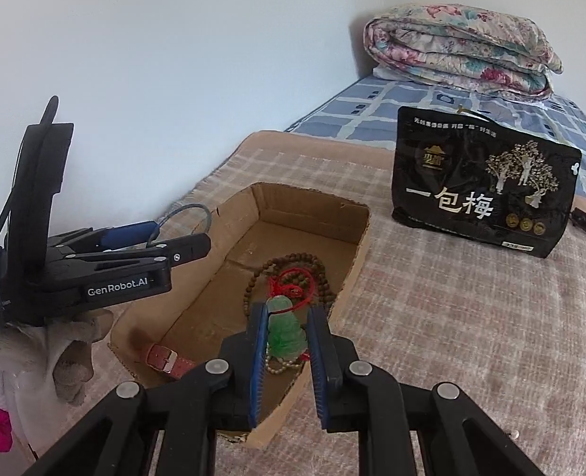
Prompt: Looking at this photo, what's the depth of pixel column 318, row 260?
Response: Its depth is about 32.1 cm.

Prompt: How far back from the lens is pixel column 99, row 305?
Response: 12.3 cm from the camera.

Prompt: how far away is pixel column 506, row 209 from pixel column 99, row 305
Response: Roughly 38.7 cm in a straight line.

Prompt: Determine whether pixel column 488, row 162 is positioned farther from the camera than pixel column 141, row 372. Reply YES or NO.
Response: YES

